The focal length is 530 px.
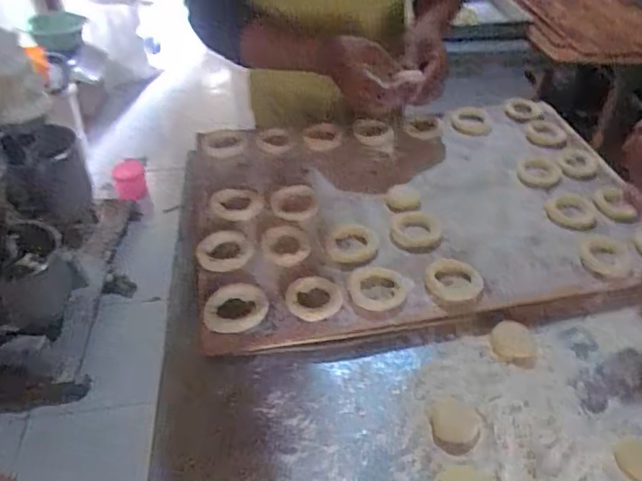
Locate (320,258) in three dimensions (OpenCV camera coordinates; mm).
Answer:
(0, 22, 630)

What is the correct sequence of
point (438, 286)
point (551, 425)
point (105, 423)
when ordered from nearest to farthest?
1. point (551, 425)
2. point (438, 286)
3. point (105, 423)

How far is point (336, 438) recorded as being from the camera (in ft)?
1.607

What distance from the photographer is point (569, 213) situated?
69.7 centimetres

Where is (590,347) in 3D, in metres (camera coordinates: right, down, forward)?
(0.292, 0.116, 0.564)

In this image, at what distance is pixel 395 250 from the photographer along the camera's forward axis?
0.647 meters

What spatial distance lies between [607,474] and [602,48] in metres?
1.783

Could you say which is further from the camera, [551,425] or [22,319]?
[22,319]

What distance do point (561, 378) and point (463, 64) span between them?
163.3 cm

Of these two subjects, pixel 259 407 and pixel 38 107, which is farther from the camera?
pixel 38 107

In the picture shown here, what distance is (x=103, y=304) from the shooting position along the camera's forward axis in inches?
77.11

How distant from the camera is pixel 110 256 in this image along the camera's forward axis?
6.658ft

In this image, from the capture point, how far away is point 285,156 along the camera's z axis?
0.810 m

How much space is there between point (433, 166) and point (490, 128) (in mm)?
150

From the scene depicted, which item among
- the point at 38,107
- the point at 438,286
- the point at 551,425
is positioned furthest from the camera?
the point at 38,107

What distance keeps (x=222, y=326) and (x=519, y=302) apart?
0.333m

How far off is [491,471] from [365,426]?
0.118 meters

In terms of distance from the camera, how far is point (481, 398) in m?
0.516

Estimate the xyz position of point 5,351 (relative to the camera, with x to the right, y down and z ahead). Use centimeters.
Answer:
(-88.5, 31.2, 154.2)

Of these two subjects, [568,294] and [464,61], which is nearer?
[568,294]

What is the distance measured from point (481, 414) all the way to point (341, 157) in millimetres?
464

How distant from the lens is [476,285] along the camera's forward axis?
60.3 cm

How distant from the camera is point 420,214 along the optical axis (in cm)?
69.6
